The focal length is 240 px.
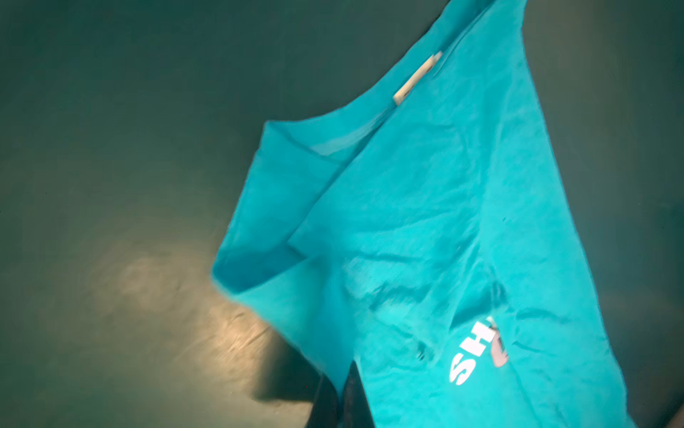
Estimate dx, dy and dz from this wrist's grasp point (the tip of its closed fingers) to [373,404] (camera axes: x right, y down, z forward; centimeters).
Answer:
(3.0, 10.4, 11.8)

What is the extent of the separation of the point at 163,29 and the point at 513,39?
0.764 ft

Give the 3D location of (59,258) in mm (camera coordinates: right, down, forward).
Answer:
(-158, 21, 134)

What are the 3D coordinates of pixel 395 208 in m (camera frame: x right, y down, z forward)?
(0.040, -0.006, 0.177)

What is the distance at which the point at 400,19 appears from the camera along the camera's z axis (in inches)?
6.20

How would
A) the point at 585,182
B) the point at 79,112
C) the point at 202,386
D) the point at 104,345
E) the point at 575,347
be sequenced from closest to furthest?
the point at 79,112, the point at 104,345, the point at 202,386, the point at 585,182, the point at 575,347

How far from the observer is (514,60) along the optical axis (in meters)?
0.184

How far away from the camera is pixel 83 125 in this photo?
0.412 ft

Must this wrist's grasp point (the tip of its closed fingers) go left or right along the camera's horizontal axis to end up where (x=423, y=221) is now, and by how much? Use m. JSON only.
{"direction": "right", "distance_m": 0.064}

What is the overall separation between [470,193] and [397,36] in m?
0.119

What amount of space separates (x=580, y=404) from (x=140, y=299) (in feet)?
1.616

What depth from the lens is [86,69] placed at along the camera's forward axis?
121 millimetres

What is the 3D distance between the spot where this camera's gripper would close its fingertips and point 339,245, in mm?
85

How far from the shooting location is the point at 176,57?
13.0cm

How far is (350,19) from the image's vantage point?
0.491ft

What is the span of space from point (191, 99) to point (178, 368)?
0.166m

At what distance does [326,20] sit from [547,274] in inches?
11.54

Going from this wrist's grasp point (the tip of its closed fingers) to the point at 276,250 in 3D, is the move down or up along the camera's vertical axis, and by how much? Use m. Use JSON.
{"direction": "up", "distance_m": 0.030}

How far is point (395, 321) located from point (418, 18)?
20.6 cm

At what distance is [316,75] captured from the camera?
0.494ft

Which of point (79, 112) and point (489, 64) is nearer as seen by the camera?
point (79, 112)

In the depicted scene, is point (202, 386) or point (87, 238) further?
point (202, 386)

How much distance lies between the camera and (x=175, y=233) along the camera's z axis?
147 millimetres

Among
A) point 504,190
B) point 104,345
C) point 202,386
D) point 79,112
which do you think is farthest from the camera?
point 504,190

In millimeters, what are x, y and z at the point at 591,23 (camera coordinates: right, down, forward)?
(211, -153, 201)

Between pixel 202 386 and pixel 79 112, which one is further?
pixel 202 386

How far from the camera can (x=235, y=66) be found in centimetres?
13.8
